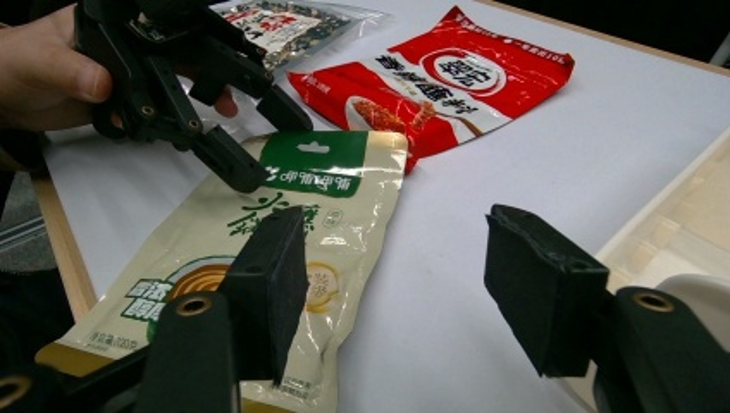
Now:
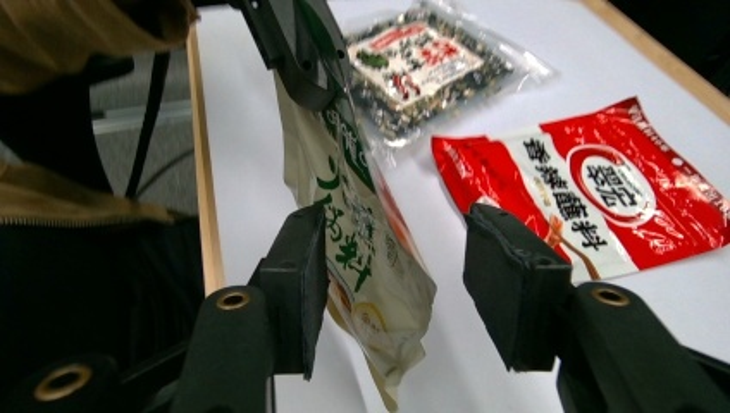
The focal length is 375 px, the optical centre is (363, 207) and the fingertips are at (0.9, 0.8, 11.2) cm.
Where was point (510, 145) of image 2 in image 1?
[364, 62]
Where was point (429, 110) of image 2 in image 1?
[280, 61]
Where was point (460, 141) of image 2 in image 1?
[316, 71]
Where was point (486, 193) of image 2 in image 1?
[350, 95]
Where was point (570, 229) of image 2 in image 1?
[441, 106]
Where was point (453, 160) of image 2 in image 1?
[313, 84]
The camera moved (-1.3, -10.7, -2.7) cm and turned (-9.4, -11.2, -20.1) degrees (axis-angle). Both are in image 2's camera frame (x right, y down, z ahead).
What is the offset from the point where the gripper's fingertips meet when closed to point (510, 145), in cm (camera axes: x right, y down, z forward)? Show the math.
Match in image 1: (364, 62)
Lens distortion: small
With the camera's turn undone = (364, 62) rotated by (9.4, 11.2, 20.1) degrees = (508, 4)
Shift in y = 4 − 145 = -141 px
Pixels from centre = 4 − 207 = -203 px
Depth = (focal length × move down − pixels from centre × move ahead) ÷ shift = (375 × (-10.7) − (-203) × (-2.7)) ÷ (-141) = (-4012.5 − 548.1) ÷ (-141) = -4560.6 ÷ (-141) = 32.3 cm
Right of the camera = (x − centre x) × depth ÷ focal length = (510 − 363) × 32.3 ÷ 375 = 12.7 cm
Down from the camera = (y − centre y) × depth ÷ focal length = (145 − 207) × 32.3 ÷ 375 = -5.3 cm
From the fingertips = (right, down, depth) − fingertips = (12.7, -5.3, 32.3) − (0.9, 0.8, 11.2) = (11.8, -6.1, 21.1) cm
Between the fingers? no
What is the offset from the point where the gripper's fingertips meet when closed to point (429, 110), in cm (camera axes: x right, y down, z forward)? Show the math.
Match in image 1: (280, 61)
Lens distortion: small
With the camera's turn undone = (280, 61) rotated by (9.4, 11.2, 20.1) degrees = (420, -21)
Shift in y = -21 − 110 = -131 px
Pixels from centre = -21 − 207 = -228 px
Depth = (focal length × move down − pixels from centre × move ahead) ÷ shift = (375 × (-10.7) − (-228) × (-2.7)) ÷ (-131) = (-4012.5 − 615.6) ÷ (-131) = -4628.1 ÷ (-131) = 35.3 cm
Right of the camera = (x − centre x) × depth ÷ focal length = (429 − 363) × 35.3 ÷ 375 = 6.2 cm
Down from the camera = (y − centre y) × depth ÷ focal length = (110 − 207) × 35.3 ÷ 375 = -9.1 cm
From the fingertips = (right, down, depth) − fingertips = (6.2, -9.1, 35.3) − (0.9, 0.8, 11.2) = (5.3, -9.9, 24.1) cm
Between the fingers? no
